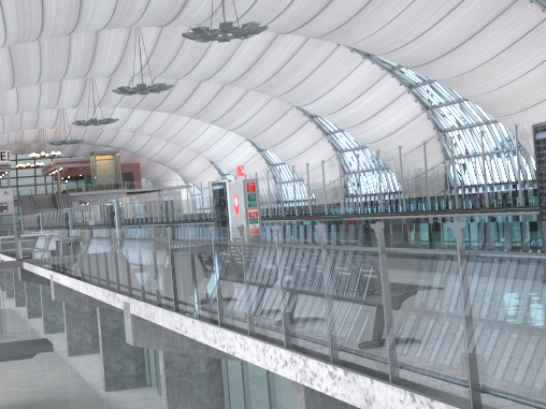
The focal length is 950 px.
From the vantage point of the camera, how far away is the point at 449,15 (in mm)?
52852

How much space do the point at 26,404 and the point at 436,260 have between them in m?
29.1

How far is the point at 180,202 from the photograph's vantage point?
3592 centimetres

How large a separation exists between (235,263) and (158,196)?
3019cm

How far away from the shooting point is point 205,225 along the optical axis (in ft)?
89.7

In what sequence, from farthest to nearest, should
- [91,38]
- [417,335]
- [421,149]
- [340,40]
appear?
[91,38]
[340,40]
[421,149]
[417,335]

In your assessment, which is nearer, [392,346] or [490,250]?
[490,250]

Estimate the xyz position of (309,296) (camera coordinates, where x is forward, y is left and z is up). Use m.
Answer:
(7.61, -0.28, -0.73)

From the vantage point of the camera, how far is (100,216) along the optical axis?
52837 mm

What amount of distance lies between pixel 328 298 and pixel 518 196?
9.22m

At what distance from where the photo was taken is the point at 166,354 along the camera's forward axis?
25.0 m

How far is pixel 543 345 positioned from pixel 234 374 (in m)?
20.2

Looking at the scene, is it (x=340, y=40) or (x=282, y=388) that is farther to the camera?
(x=340, y=40)

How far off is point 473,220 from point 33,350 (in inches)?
594

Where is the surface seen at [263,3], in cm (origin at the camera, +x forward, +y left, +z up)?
(5132, 52, 1077)

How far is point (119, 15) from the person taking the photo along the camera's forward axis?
50014mm

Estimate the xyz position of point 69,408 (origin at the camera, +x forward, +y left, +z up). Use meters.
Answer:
(31.19, 6.76, -6.80)

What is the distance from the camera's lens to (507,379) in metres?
5.12

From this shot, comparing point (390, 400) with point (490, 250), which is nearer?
point (490, 250)

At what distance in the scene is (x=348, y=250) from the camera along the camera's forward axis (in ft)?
22.4

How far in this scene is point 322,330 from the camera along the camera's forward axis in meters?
7.39

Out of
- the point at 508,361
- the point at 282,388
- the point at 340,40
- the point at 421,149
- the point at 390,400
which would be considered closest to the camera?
the point at 508,361

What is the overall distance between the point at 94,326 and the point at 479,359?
40283mm
